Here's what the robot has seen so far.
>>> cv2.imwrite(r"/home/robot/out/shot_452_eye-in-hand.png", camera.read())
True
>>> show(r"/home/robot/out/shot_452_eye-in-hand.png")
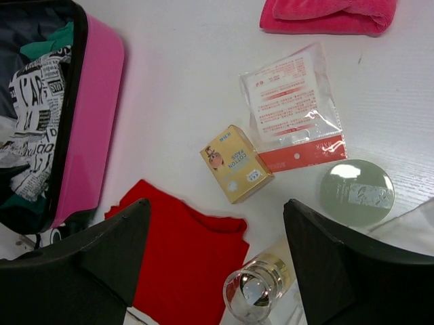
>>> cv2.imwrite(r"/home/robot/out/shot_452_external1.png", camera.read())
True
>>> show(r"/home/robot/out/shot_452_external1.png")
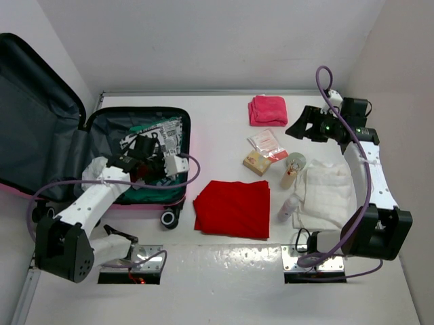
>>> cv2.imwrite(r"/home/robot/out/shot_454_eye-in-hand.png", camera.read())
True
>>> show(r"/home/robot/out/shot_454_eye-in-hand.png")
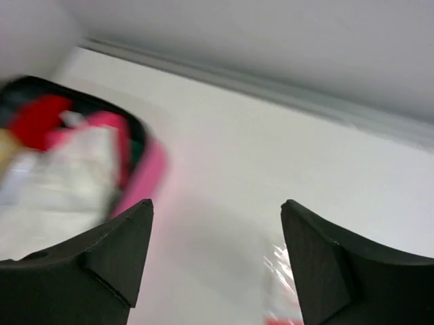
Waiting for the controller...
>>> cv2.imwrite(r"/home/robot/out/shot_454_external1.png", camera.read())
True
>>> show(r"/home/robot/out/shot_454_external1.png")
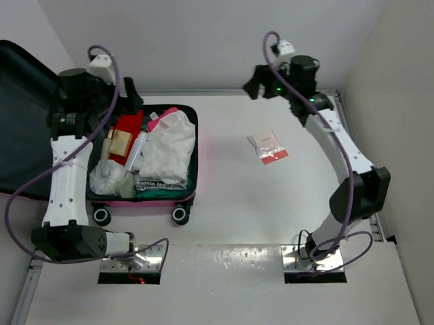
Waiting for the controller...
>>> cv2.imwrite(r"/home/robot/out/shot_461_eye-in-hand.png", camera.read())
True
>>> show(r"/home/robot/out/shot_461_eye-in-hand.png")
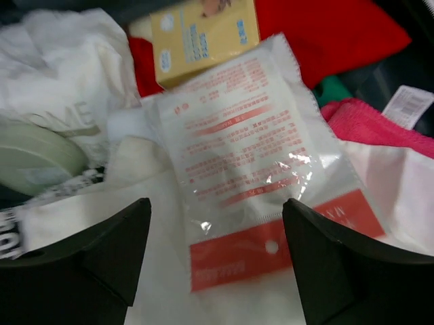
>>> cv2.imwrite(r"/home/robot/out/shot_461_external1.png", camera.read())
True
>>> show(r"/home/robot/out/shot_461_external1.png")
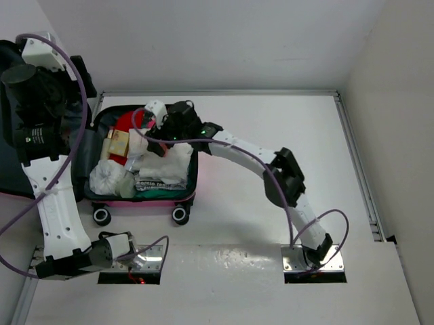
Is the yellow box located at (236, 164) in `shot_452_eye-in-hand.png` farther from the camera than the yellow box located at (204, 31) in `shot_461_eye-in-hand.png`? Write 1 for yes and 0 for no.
1

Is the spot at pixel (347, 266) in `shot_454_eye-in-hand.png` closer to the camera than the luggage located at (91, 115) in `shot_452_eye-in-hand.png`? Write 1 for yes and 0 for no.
1

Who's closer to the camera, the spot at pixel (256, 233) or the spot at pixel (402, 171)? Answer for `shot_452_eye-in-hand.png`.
the spot at pixel (402, 171)

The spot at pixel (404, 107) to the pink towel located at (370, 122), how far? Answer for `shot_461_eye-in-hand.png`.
3.8 cm

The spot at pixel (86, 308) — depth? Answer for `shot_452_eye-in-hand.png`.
7.7 cm

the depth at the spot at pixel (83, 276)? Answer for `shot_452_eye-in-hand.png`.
7.6 cm

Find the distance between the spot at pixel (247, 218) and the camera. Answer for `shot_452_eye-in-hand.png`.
38.9 cm

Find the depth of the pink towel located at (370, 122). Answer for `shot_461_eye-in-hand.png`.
19.4 cm

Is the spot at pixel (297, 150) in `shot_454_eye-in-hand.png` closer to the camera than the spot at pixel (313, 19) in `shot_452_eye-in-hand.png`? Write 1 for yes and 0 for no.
0

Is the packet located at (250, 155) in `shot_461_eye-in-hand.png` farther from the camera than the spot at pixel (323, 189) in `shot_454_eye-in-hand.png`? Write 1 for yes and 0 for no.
0

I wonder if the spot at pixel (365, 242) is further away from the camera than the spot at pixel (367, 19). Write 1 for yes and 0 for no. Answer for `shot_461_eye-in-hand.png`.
0

